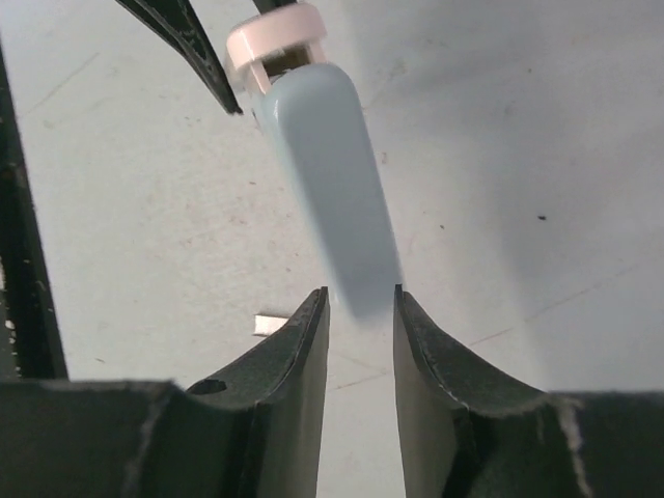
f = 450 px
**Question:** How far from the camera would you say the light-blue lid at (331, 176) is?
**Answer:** 0.132 m from the camera.

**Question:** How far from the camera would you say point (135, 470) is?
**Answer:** 0.032 m from the camera.

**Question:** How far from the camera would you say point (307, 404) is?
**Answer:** 0.090 m from the camera.

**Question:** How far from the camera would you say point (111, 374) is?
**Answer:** 0.303 m from the camera.

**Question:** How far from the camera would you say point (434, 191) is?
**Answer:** 0.259 m from the camera.

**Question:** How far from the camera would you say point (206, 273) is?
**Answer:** 0.291 m from the camera.

